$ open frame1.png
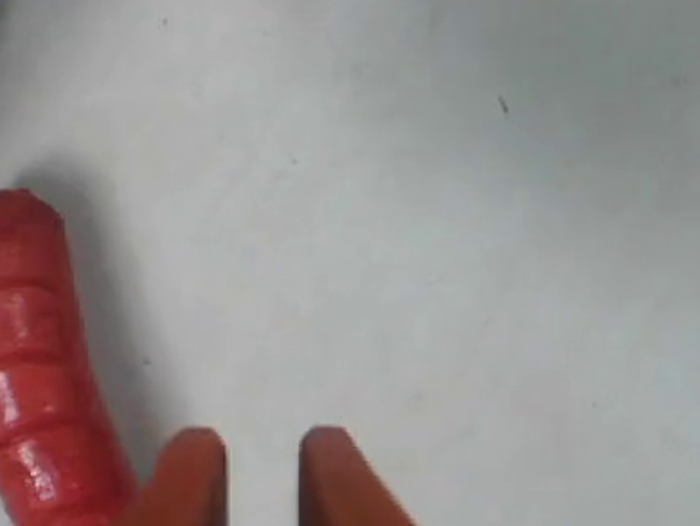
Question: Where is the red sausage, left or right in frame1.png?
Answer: Left

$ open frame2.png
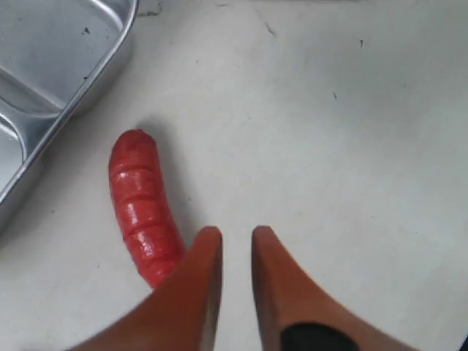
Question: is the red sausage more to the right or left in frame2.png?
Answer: Left

